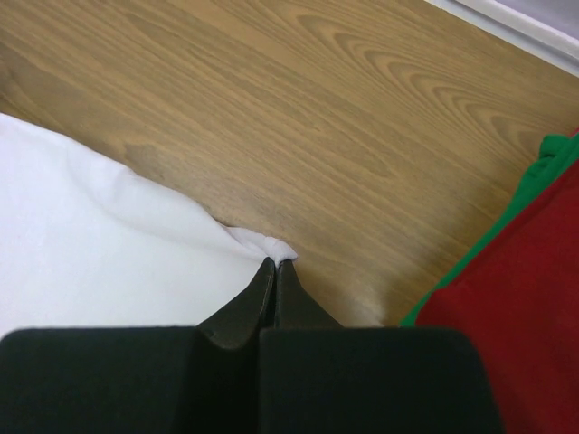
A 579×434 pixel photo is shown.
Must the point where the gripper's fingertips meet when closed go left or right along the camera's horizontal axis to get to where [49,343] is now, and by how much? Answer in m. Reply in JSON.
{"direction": "left", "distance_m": 0.017}

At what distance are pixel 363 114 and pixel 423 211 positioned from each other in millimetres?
86

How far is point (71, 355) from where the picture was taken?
33mm

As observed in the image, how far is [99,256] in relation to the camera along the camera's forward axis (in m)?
0.272

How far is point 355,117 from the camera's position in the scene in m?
0.272

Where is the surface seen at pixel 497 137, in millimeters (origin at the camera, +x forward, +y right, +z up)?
(256, 149, 59)

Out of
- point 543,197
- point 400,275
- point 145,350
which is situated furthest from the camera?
point 400,275

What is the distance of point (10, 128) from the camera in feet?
0.970

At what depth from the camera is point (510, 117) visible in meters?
0.257

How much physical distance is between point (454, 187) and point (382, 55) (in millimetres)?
118

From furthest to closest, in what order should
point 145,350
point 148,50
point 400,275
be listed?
1. point 148,50
2. point 400,275
3. point 145,350

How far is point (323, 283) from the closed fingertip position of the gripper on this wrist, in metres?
0.111

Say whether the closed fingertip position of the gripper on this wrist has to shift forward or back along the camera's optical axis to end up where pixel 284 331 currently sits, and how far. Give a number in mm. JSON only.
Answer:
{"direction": "back", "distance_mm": 113}

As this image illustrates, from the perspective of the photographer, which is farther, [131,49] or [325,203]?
[131,49]

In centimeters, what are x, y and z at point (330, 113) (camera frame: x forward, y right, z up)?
(27.5, 3.0, 8.2)

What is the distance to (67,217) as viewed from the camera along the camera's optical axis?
0.920ft

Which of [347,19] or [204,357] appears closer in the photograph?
[204,357]

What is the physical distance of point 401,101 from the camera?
0.270 meters

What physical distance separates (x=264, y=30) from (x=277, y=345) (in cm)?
31.1

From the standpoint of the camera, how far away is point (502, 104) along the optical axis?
260 millimetres

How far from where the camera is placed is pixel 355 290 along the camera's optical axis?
0.249 meters

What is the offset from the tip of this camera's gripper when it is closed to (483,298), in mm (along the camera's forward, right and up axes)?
(2, 88, -15)

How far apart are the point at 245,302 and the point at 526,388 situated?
0.111m

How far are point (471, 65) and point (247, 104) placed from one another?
0.175 m

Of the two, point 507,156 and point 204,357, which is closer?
point 204,357

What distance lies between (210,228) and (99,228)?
91mm

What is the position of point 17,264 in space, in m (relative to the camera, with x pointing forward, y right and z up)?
(0.279, -0.218, -0.036)
